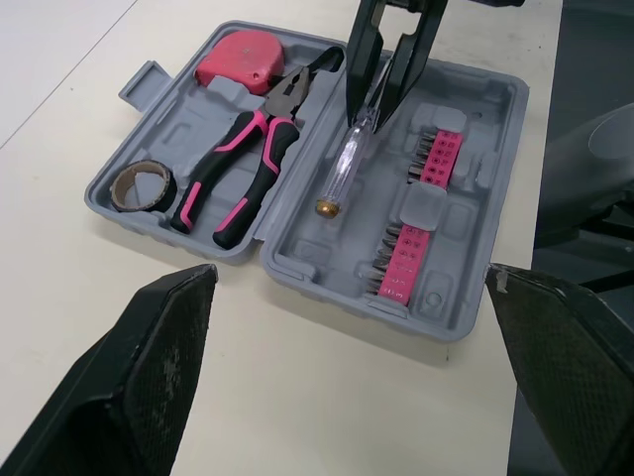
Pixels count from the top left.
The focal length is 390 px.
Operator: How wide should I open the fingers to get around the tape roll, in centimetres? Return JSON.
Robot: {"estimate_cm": 4.0}
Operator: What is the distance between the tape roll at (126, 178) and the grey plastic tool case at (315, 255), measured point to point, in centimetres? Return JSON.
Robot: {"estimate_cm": 13.8}
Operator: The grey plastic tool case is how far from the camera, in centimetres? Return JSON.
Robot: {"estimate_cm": 22.3}
